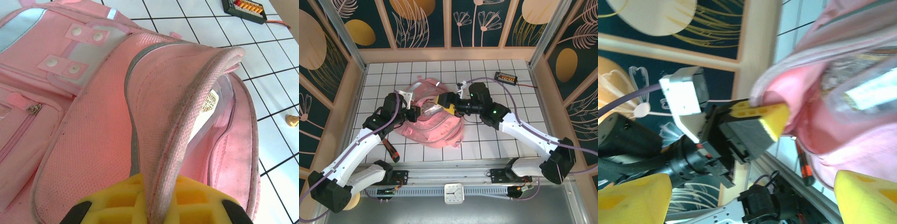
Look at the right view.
From fingertips to the pale bar at column 874, row 93, what's the distance?
~14.3 centimeters
